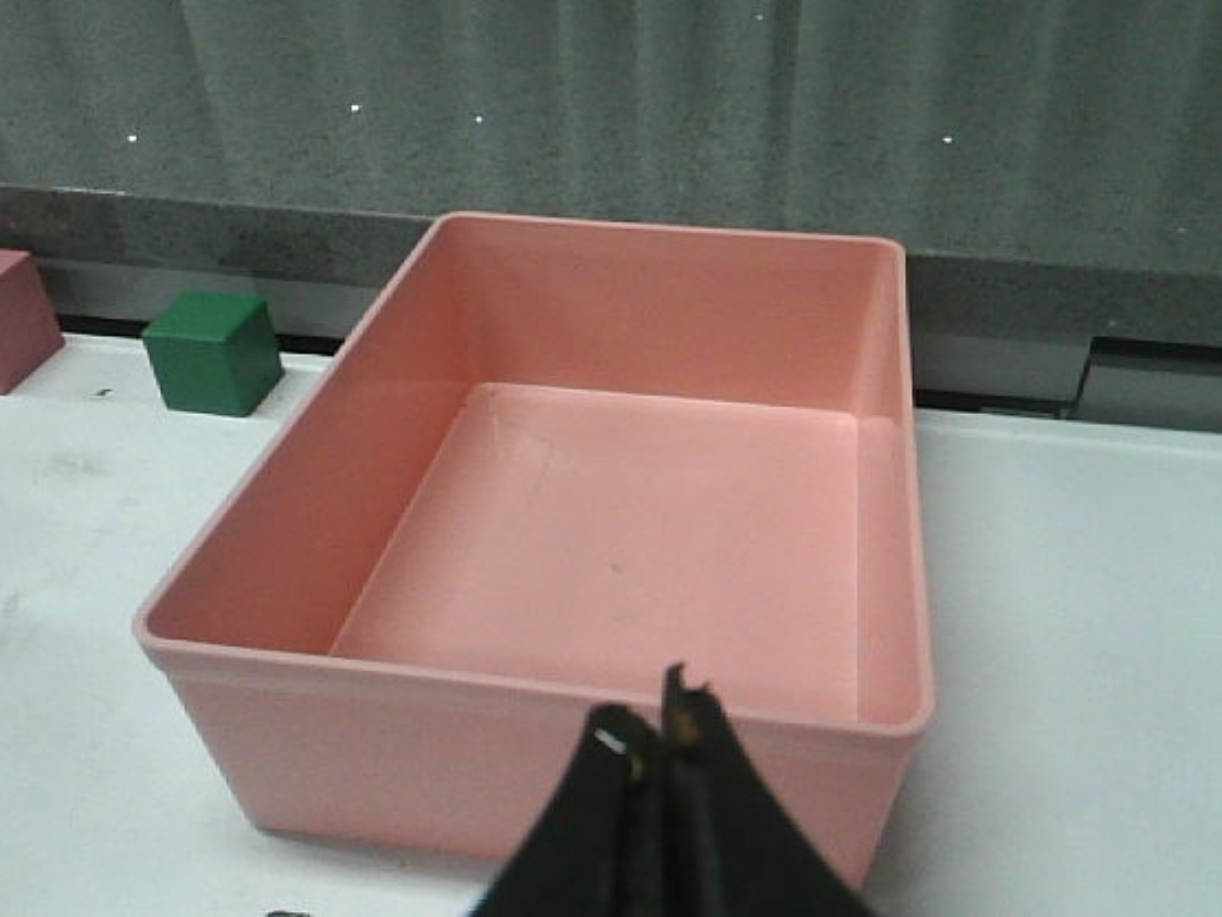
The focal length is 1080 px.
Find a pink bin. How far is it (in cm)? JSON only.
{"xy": [596, 456], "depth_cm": 56.4}
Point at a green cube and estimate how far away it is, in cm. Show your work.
Location: (212, 346)
Opposite edges: (213, 293), (213, 412)
Span in pixels = 412 - 293 = 119 px
Physical span: about 6.6 cm
Distance = focal length * physical span / span in pixels = 1080 * 6.6 / 119 = 59.9 cm
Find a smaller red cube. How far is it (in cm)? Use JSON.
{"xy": [1, 335], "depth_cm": 61.0}
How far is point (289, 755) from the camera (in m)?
0.35
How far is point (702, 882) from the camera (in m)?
0.08
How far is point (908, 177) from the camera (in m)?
0.62
